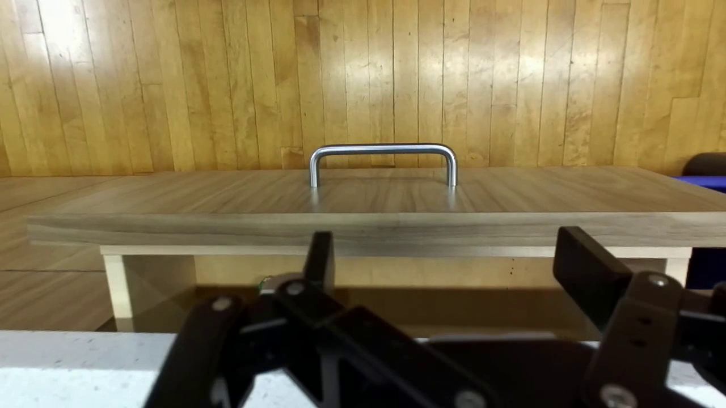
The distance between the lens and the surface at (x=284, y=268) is 35.4 cm.
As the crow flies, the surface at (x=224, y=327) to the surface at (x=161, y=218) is 16.1 cm.
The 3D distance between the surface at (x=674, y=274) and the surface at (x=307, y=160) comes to 85.0 cm.
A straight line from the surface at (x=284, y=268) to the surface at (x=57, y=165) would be 106.7 cm long.
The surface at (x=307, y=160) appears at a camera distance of 102.1 cm.
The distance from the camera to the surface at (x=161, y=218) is 23.7 cm.
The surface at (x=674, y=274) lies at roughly 25.3 cm from the camera.
